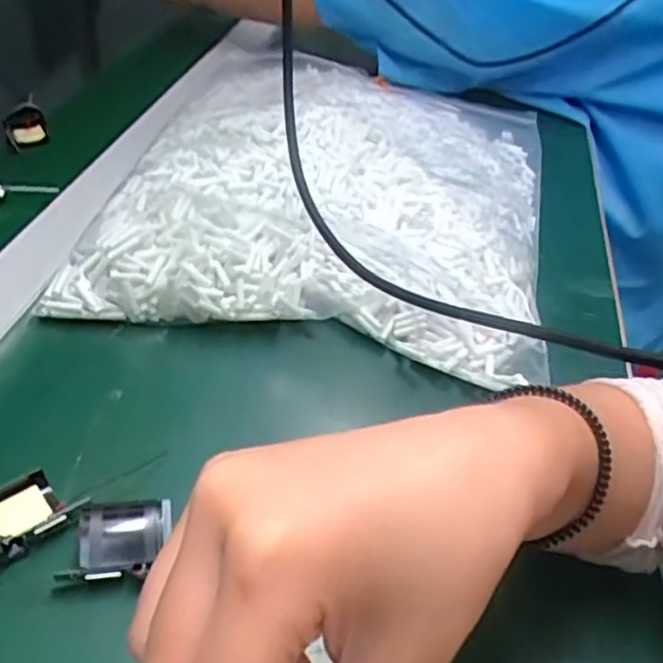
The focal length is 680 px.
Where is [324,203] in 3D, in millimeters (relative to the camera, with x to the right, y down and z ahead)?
(-5, -97, 514)

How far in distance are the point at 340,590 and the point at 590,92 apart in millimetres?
753

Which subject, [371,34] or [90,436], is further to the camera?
[371,34]

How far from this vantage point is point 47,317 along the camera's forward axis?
1.420 feet

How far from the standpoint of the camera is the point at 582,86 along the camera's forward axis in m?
0.750

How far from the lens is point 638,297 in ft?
3.078

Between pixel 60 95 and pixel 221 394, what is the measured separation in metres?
1.060

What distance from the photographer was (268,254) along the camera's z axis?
0.474 meters

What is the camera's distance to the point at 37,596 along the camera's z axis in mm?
307

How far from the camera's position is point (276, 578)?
0.431 feet

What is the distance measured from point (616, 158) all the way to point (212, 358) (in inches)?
22.14

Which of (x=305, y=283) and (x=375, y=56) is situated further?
(x=375, y=56)

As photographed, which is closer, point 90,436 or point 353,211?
point 90,436

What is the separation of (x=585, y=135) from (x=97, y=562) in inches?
26.84

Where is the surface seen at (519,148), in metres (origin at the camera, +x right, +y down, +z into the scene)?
(0.182, -0.178, 0.660)

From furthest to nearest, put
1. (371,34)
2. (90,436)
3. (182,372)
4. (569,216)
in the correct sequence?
(371,34), (569,216), (182,372), (90,436)

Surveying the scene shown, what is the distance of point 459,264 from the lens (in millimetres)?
486

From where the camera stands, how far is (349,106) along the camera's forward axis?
1.997 ft

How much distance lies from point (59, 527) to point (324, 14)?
24.14 inches

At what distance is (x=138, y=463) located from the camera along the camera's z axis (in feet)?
1.205

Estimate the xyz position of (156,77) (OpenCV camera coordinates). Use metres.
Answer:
(-0.297, -0.430, 1.154)

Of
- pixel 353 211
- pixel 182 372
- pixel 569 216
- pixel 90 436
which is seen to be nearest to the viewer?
pixel 90 436

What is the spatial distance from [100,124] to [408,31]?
75.3 cm
